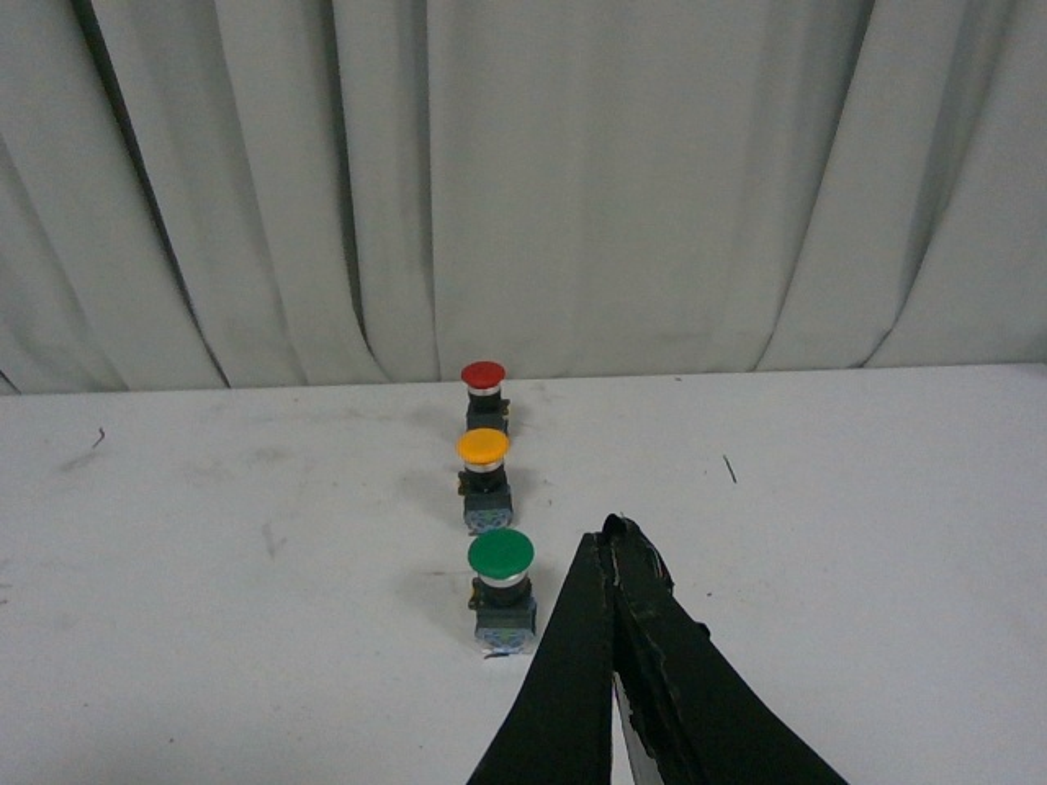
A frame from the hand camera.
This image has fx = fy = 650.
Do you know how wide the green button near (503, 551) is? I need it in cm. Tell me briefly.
It measures about 4 centimeters.
